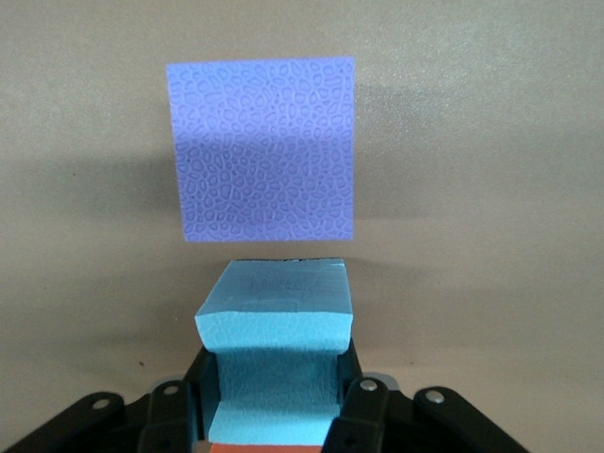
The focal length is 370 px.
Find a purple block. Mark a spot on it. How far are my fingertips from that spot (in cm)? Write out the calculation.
Where the fingertips would meet: at (280, 360), depth: about 16.4 cm
Purple block: at (262, 126), depth: about 17.0 cm
Ahead = object depth - fingertip depth = 17.0 - 16.4 = 0.6 cm
Right of the fingertips: about -0.9 cm
Down from the fingertips: about -10.7 cm
Distance = sqrt(ahead^2 + right^2 + down^2) = sqrt(0.6^2 + (-0.9)^2 + (-10.7)^2) = 10.8 cm
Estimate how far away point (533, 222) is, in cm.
17.9
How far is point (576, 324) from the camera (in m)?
0.192
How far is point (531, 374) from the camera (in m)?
0.201
